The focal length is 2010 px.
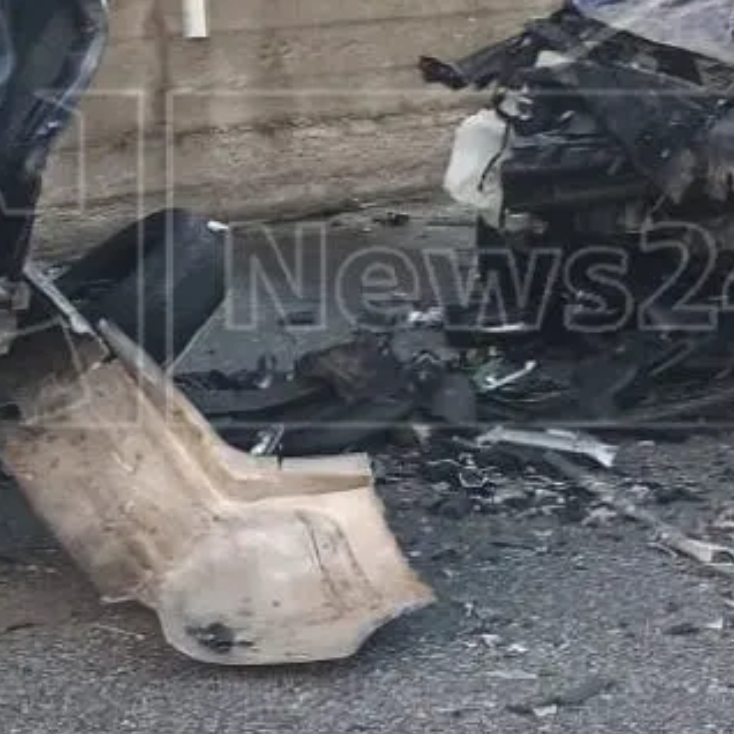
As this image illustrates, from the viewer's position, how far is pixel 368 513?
466 centimetres

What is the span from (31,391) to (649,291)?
2.61m

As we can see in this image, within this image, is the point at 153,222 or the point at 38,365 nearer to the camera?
the point at 38,365

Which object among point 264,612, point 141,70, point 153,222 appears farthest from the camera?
point 141,70

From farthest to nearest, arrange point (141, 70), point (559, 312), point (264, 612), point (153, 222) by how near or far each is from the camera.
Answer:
point (141, 70), point (559, 312), point (153, 222), point (264, 612)

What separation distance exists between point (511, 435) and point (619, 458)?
1.08 ft

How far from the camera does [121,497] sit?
4653mm

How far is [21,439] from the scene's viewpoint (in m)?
4.76

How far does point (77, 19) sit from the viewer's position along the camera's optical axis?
5.07 m

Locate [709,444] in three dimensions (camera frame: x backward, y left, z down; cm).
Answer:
(-631, -105, 23)

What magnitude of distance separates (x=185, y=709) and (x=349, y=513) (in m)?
0.66

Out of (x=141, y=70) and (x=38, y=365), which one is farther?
(x=141, y=70)

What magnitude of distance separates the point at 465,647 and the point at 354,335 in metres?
2.49

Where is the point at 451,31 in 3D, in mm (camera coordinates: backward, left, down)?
(-10432, -438, -1741)

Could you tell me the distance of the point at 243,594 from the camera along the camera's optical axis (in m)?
4.41

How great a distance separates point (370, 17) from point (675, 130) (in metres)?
4.21

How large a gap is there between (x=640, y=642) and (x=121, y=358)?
138 cm

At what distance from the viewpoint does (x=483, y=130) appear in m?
6.97

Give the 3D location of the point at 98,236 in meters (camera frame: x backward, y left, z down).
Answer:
(-9.04, 1.21, -0.59)

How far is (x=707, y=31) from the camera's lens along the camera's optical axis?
6210mm

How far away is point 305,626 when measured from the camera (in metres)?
4.40

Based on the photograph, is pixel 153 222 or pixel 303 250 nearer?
pixel 153 222

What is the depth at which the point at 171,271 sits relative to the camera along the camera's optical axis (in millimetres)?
5737
